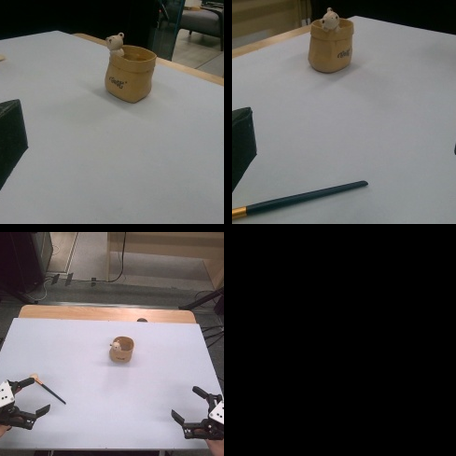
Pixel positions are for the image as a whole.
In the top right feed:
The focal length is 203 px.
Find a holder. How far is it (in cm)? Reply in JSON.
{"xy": [331, 45], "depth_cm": 34.0}
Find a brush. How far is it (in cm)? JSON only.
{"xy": [295, 200], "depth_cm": 18.1}
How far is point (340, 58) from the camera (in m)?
0.361
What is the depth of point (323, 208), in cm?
18.0
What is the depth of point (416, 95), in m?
0.320
